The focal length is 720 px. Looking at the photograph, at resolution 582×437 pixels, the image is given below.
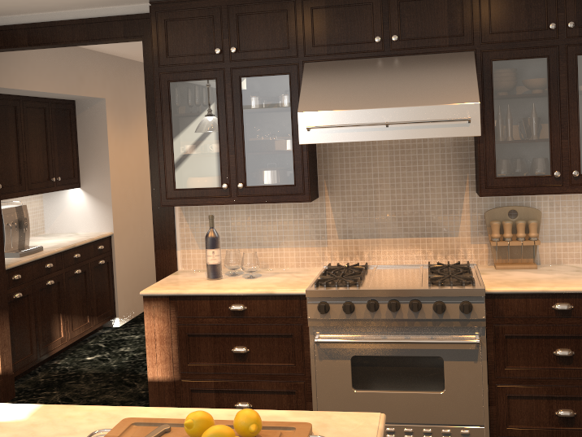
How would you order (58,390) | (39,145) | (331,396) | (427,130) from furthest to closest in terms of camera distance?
(39,145), (58,390), (331,396), (427,130)

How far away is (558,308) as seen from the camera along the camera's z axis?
358cm

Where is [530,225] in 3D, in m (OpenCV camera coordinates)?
(1.35, 0.04, 4.05)

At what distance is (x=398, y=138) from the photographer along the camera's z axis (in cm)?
366

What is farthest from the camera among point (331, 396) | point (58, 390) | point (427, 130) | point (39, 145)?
point (39, 145)

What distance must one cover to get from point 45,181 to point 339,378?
11.6ft

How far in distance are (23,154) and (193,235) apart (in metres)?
2.13

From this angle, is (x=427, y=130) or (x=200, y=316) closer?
(x=427, y=130)

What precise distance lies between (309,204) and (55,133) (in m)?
3.03

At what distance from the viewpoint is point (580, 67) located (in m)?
3.74

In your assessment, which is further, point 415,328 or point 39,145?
point 39,145

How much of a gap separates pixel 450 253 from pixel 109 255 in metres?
3.64

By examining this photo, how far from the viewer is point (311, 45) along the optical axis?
3.98m

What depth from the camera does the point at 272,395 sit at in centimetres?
395

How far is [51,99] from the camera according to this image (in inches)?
248

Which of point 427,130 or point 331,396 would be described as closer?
point 427,130

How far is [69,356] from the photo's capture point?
600 centimetres

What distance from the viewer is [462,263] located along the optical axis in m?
4.26

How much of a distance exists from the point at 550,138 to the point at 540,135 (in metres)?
0.06

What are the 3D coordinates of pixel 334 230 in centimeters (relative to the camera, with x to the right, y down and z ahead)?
(27, 7, 439)

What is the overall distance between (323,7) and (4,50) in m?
2.25

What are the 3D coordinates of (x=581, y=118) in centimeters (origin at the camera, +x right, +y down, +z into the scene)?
(154, -53, 377)

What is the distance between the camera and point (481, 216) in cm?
421
